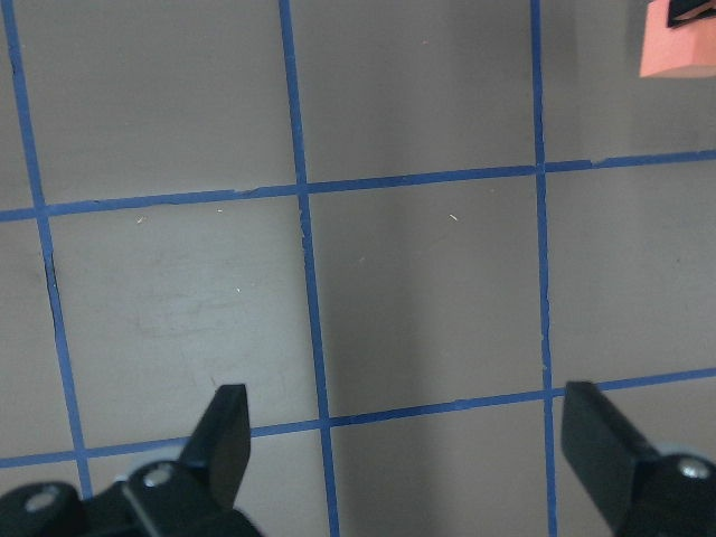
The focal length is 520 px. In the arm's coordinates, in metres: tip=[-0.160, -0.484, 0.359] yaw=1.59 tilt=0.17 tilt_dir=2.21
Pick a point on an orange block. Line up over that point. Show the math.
Orange block: pixel (682, 50)
Where the gripper would land: (337, 267)
Offset right in the image: about 0.223 m
Offset up in the image: about 0.157 m
Image right, in the arm's axes = (cos(yaw), sin(yaw)) = (cos(1.59), sin(1.59)) = (-0.019, 1.000)
Image up, in the arm's axes = (-sin(yaw), cos(yaw)) = (-1.000, -0.019)
Move = offset right * image right + offset up * image up = 0.223 * (-0.019, 1.000) + 0.157 * (-1.000, -0.019) = (-0.161, 0.220) m
Goal = tip + move = (-0.160, -0.484) + (-0.161, 0.220) = (-0.321, -0.264) m
Length of the move = sqrt((-0.161)^2 + 0.220^2) = 0.273 m
Lined up before the move (within 0.02 m)? 0.273 >= 0.02, so no
